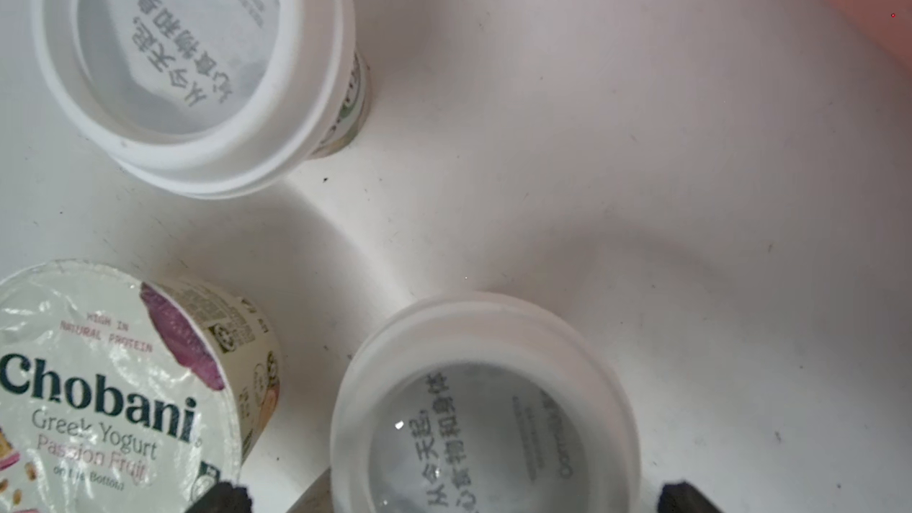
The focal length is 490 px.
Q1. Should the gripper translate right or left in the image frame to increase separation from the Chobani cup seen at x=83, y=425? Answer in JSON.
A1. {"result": "right"}

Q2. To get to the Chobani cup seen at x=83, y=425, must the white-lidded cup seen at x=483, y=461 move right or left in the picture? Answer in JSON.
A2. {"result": "left"}

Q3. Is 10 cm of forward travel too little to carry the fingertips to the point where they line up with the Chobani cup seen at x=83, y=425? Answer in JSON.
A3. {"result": false}

